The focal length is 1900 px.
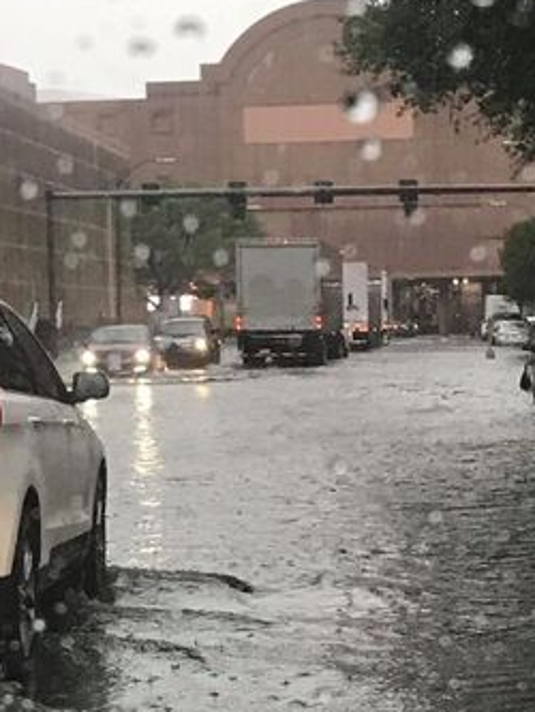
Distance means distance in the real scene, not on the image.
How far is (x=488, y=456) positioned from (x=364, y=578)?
421 inches

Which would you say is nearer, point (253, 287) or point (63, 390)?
point (63, 390)

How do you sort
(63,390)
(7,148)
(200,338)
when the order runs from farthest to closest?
(7,148), (200,338), (63,390)

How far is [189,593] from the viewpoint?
11402 millimetres

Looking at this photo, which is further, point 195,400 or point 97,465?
point 195,400

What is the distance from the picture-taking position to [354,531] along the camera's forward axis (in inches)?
581

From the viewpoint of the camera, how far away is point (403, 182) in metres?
69.9

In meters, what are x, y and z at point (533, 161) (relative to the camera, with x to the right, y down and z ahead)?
(5.53, -4.04, 39.48)

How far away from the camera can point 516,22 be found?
2639 cm

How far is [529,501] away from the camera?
17.1 meters

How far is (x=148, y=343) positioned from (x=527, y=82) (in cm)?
2420

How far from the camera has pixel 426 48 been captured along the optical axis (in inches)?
1237

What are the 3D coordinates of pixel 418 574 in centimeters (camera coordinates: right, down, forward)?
(99, 143, 1232)

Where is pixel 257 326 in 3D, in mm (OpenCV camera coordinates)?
(-298, -927, 59000)

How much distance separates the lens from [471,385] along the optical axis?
145ft

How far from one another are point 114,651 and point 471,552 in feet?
15.1

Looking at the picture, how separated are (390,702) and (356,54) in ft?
95.9

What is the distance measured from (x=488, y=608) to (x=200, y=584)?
1903 millimetres

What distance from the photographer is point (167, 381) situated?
1867 inches

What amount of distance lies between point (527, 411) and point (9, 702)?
25149mm

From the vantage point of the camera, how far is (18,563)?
848 cm

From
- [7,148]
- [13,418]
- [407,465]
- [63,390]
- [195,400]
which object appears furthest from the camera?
[7,148]

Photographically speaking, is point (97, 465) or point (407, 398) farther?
point (407, 398)
